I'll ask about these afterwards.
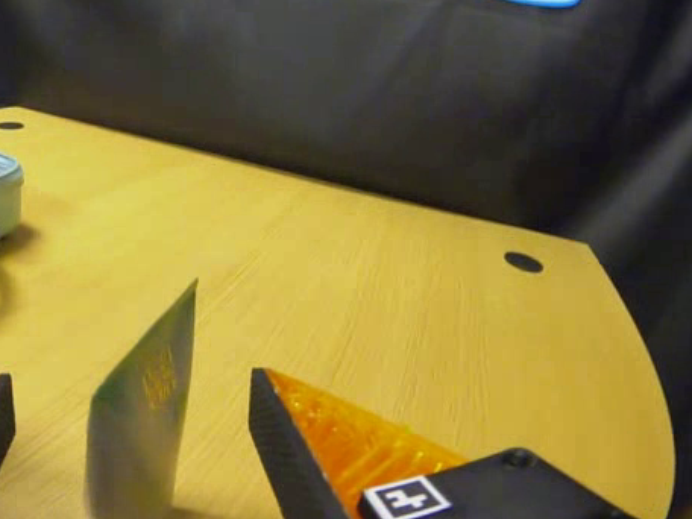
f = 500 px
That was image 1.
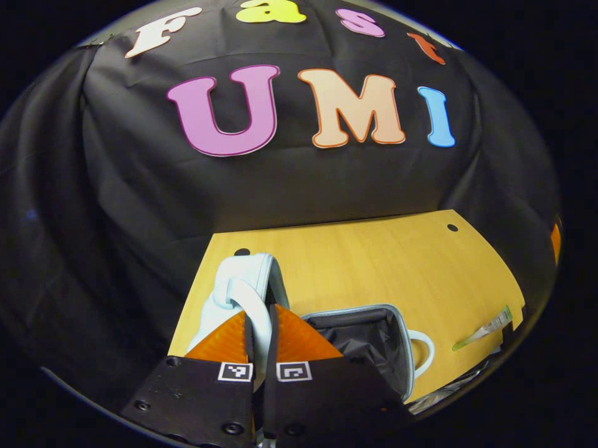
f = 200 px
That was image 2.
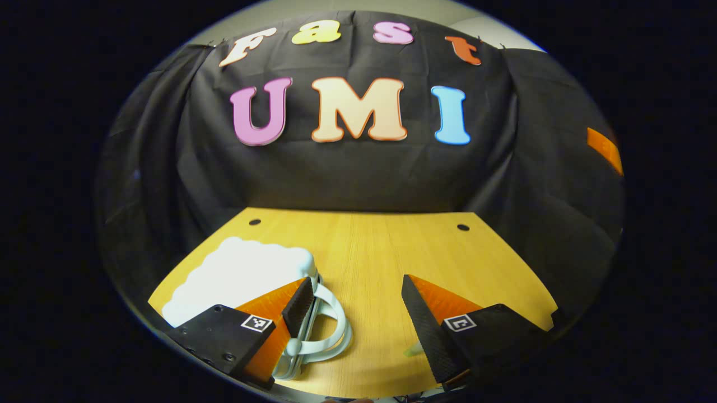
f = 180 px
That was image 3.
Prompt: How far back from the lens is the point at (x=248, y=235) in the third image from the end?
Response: 547 millimetres

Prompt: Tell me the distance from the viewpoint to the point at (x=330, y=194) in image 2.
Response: 415 millimetres

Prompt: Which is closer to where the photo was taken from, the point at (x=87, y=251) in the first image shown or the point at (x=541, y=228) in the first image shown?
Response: the point at (x=87, y=251) in the first image shown

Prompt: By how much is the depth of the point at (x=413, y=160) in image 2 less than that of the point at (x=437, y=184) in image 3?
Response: 285 millimetres

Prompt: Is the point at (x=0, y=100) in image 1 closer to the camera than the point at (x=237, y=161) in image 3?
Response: no

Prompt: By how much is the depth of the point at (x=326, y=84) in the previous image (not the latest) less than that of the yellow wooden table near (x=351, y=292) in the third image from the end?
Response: 242 millimetres

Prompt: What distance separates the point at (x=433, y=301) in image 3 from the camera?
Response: 93 millimetres

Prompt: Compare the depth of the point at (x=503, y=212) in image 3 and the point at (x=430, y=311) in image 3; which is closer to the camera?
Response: the point at (x=430, y=311) in image 3

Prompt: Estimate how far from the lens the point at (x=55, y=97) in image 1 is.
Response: 765 millimetres

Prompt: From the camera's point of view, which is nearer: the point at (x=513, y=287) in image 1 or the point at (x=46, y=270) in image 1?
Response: the point at (x=46, y=270) in image 1

